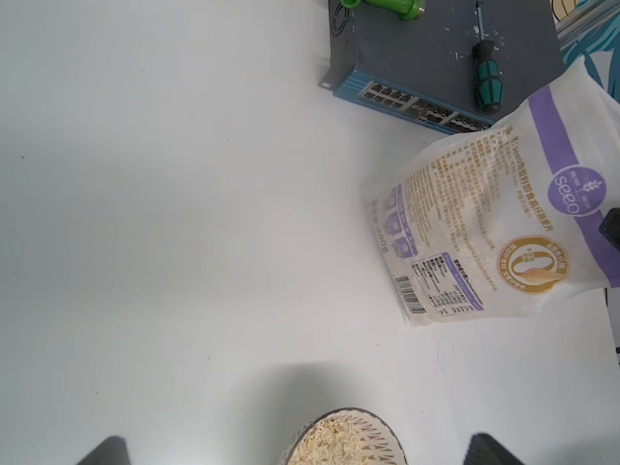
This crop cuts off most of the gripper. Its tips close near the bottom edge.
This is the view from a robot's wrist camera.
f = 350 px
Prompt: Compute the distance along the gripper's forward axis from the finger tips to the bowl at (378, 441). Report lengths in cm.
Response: 11.9

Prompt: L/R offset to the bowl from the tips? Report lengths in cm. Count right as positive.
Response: +6.5

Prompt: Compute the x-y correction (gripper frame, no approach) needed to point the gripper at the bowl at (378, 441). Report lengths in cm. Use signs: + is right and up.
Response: +6.5, -16.1

